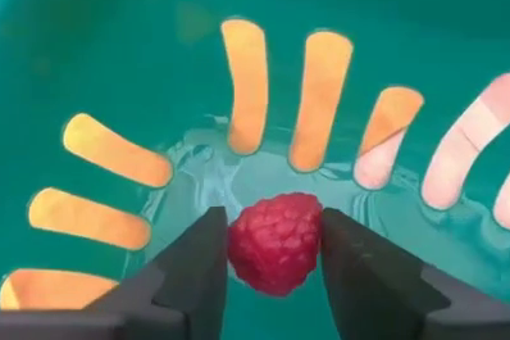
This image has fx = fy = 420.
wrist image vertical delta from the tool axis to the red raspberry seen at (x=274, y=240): Up 0.4 centimetres
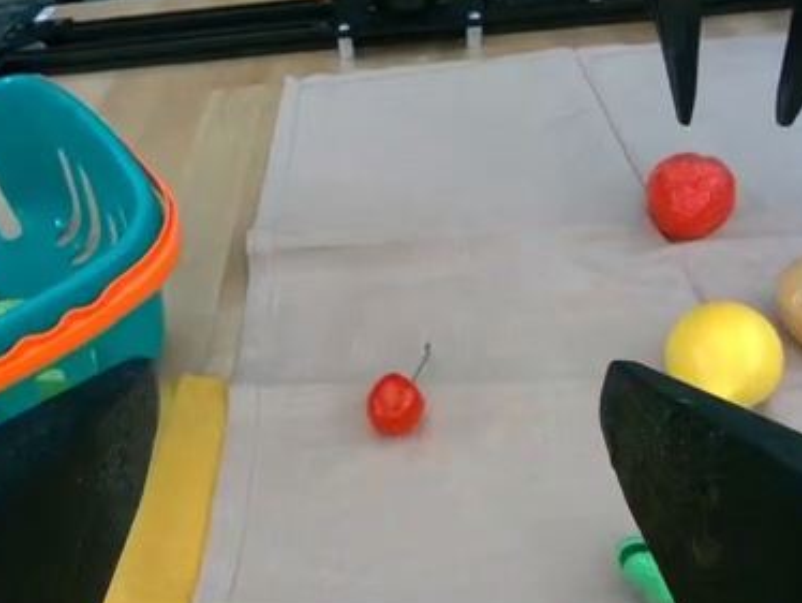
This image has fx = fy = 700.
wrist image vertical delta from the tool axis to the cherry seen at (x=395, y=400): Down 9.6 centimetres
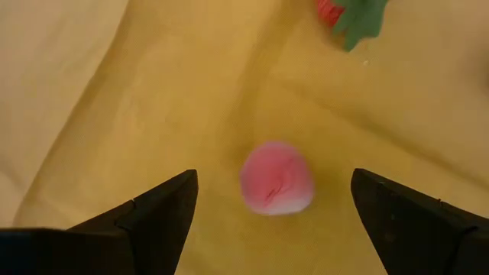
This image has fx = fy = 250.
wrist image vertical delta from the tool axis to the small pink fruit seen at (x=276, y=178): Up 0.7 centimetres
